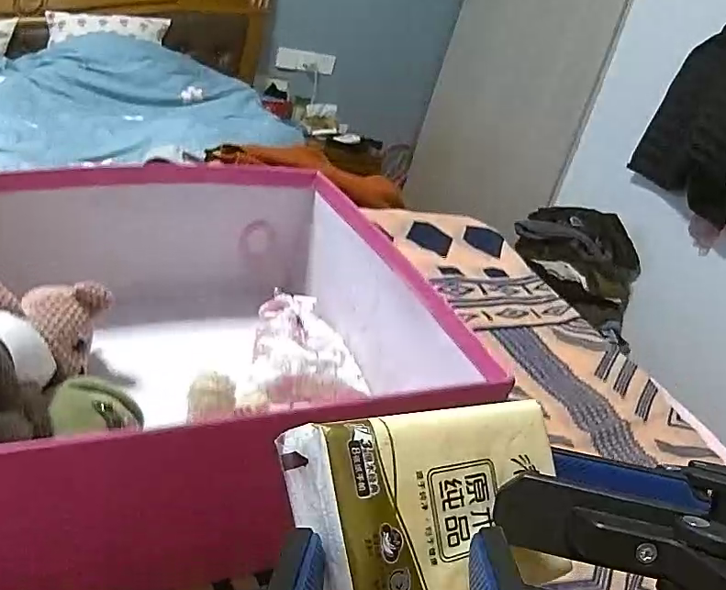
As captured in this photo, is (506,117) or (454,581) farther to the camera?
(506,117)

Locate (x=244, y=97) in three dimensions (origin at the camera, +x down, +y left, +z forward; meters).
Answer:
(-0.607, 0.358, 1.628)

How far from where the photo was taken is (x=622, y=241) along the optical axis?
60.74 inches

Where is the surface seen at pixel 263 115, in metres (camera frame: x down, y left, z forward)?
(-0.513, 0.279, 1.531)

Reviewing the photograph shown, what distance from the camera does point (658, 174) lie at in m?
1.475

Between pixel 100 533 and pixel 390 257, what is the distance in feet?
0.711

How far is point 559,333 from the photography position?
1.757ft

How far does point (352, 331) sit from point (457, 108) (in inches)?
85.84

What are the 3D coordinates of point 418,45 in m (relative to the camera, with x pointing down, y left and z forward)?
(-1.116, -0.222, 2.336)

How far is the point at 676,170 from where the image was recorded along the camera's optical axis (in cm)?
139.4

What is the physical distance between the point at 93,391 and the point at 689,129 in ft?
5.156

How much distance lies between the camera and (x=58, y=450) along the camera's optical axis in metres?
0.149

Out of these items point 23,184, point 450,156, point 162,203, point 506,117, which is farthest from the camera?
point 450,156

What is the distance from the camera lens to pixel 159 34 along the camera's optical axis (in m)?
1.723

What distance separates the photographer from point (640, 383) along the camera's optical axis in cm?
48.6

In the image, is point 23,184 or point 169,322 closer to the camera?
point 23,184

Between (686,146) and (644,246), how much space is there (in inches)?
15.12

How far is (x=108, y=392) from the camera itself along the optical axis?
0.235 metres

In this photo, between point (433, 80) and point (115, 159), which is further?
point (433, 80)

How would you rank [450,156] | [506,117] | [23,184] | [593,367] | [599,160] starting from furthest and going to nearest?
[450,156] > [506,117] > [599,160] > [593,367] > [23,184]

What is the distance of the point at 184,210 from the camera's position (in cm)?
38.0

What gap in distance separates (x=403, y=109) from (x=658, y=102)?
1224mm

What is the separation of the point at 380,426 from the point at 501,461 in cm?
3.7
